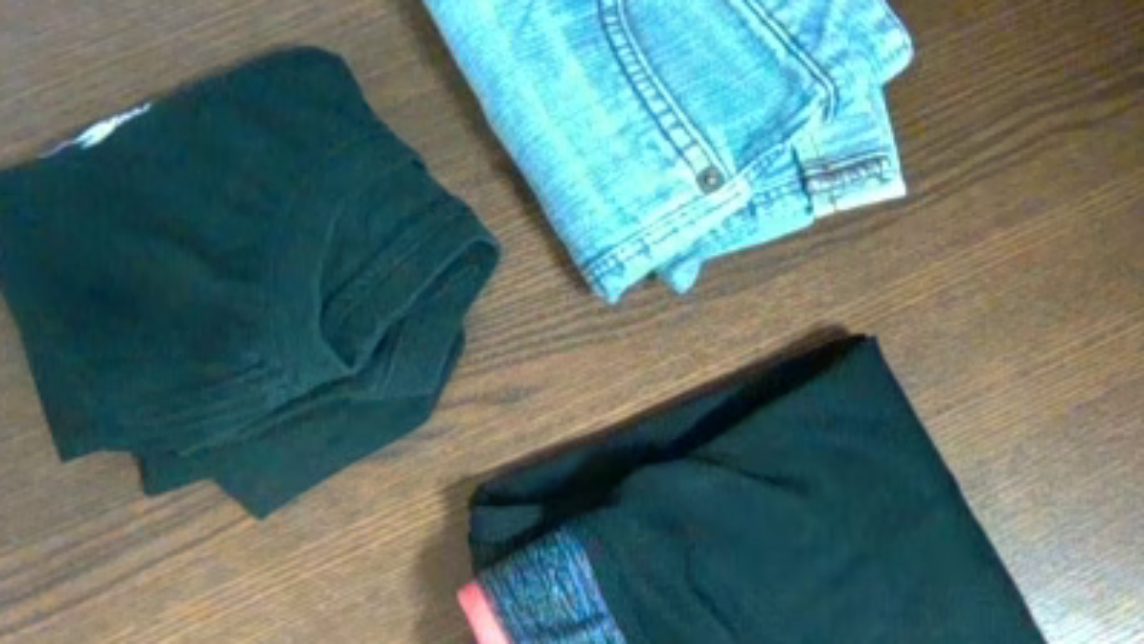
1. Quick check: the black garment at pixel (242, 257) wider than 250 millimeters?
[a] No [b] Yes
[a] No
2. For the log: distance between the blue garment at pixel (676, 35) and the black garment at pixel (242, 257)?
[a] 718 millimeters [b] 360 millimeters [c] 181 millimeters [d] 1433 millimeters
[c] 181 millimeters
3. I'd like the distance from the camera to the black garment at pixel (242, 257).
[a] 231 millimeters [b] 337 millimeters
[b] 337 millimeters
